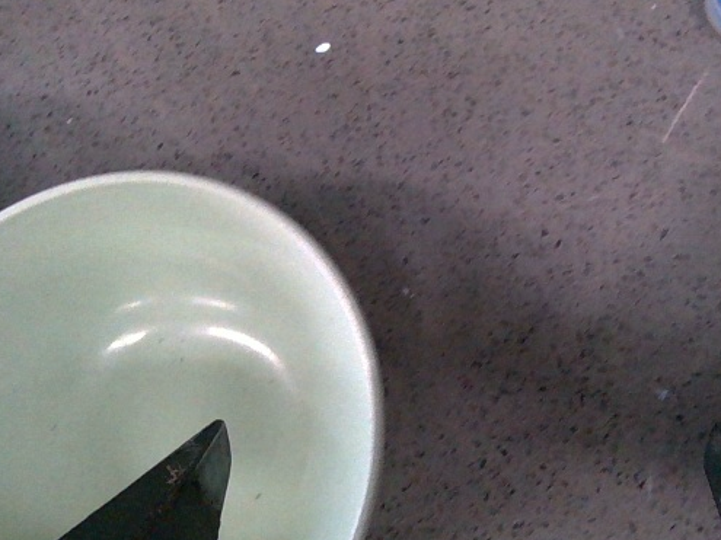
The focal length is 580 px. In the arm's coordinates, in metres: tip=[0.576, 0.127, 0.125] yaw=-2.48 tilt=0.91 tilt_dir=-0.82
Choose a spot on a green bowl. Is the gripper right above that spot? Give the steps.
Green bowl: pixel (131, 307)
Spot straight below the gripper: (459, 480)
Gap right in the image ≈ -0.097 m
Gap up in the image ≈ 0.048 m
Image right, in the arm's axes = (cos(yaw), sin(yaw)) = (cos(-2.48), sin(-2.48)) = (-0.789, -0.614)
Image up, in the arm's axes = (-sin(yaw), cos(yaw)) = (0.614, -0.789)
Move = gap right · image right + gap up · image up = -0.097 · (-0.789, -0.614) + 0.048 · (0.614, -0.789) = (0.106, 0.022) m
New position = tip + move = (0.576, 0.127) + (0.106, 0.022) = (0.682, 0.149) m
Length of the move = √(0.106² + 0.022²) = 0.108 m
Lined up (within 0.02 m)? 0.108 ≥ 0.02, so no
